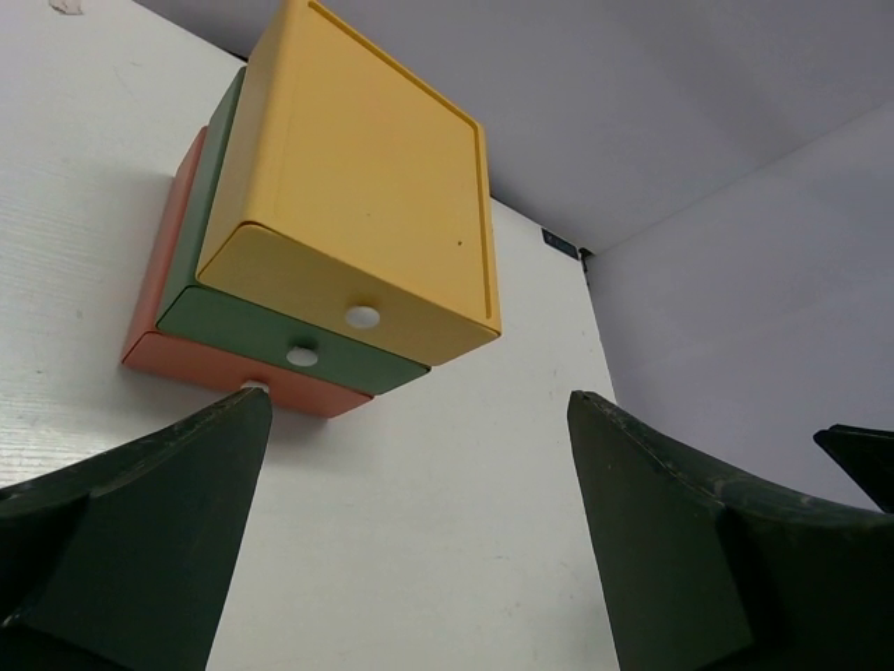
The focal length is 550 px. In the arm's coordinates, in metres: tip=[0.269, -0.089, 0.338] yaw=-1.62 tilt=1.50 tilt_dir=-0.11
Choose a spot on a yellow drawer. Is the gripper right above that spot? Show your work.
Yellow drawer: at (352, 201)
Spot straight below the gripper: (85, 571)
Error right in the picture ≈ 0.026 m
Error up in the picture ≈ 0.178 m
Picture right, in the arm's axes = (cos(yaw), sin(yaw)) = (cos(-1.62), sin(-1.62)) = (-0.049, -0.999)
Picture up, in the arm's axes = (-sin(yaw), cos(yaw)) = (0.999, -0.049)
Move = error right * picture right + error up * picture up = 0.026 * (-0.049, -0.999) + 0.178 * (0.999, -0.049) = (0.177, -0.035) m
New position = tip + move = (0.269, -0.089) + (0.177, -0.035) = (0.446, -0.124) m
Length of the move = sqrt(0.177^2 + (-0.035)^2) = 0.180 m
Lined up (within 0.02 m)? 0.180 >= 0.02, so no
